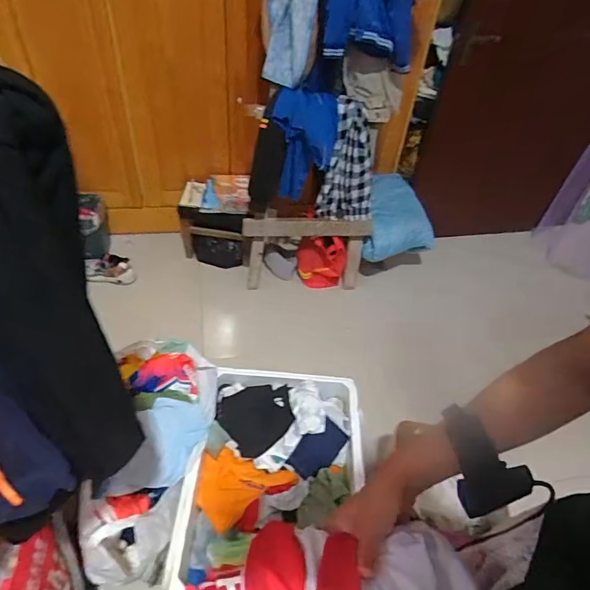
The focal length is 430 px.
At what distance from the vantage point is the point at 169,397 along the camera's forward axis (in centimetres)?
113.5

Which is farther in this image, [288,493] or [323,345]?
[323,345]

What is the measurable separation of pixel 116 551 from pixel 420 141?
1941 mm

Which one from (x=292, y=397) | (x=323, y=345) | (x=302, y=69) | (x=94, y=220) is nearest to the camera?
(x=292, y=397)

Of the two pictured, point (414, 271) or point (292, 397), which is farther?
point (414, 271)

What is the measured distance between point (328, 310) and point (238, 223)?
0.586 m

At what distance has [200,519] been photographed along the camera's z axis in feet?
3.494

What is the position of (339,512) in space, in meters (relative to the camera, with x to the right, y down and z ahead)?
(0.046, 0.221, 0.443)

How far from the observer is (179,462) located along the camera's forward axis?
104.8 centimetres

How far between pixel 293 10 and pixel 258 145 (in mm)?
408

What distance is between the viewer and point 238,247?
187.5 cm

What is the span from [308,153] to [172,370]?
858mm

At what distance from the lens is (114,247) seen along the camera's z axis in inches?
74.98

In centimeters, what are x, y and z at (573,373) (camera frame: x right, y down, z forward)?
(26.0, 7.3, 40.5)

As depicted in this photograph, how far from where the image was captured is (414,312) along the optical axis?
7.007 ft

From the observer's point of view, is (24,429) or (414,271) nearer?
(24,429)

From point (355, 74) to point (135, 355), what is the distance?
1.155 m

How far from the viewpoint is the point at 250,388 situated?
125.0 centimetres

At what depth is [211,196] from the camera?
182.5 cm

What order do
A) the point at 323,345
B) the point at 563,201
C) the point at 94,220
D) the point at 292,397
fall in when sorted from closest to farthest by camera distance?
the point at 292,397 → the point at 94,220 → the point at 323,345 → the point at 563,201

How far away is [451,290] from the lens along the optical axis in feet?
7.141

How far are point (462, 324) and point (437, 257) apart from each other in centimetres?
36.4

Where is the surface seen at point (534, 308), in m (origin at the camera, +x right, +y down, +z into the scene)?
(1.217, 0.069, 2.212)
